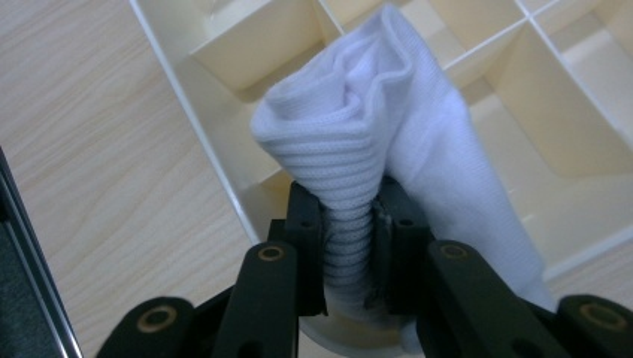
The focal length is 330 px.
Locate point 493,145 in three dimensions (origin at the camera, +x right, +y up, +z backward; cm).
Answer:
(8.6, 1.7, -15.7)

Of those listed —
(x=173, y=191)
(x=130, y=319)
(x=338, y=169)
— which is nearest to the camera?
(x=130, y=319)

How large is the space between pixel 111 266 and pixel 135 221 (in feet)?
0.100

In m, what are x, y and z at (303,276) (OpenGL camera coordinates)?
(-0.003, -0.023, -0.076)

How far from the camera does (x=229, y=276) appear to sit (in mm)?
179

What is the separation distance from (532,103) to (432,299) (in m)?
0.112

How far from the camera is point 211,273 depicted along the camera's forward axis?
180 mm

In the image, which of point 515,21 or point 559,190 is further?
point 559,190

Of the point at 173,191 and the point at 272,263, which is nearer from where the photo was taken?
the point at 272,263

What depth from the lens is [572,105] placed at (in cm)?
11.7

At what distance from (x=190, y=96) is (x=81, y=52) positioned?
0.527 feet

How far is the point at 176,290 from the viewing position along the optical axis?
0.183 m

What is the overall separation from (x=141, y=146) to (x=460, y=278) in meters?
0.194

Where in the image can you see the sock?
[373, 149]

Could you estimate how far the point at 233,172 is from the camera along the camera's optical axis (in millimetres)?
110

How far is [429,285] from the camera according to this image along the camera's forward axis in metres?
0.069

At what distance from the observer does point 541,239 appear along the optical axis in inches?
5.84

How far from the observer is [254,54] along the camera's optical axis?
0.523 feet
